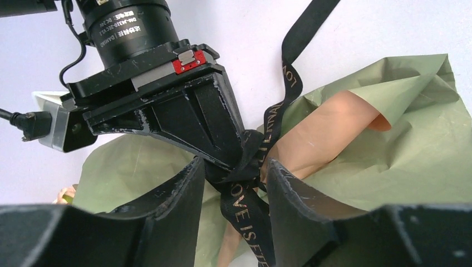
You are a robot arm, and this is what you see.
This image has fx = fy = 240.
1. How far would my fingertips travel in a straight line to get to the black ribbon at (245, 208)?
The fingertips are 3.6 cm from the black ribbon at (245, 208).
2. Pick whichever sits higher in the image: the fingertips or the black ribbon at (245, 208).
The fingertips are higher in the image.
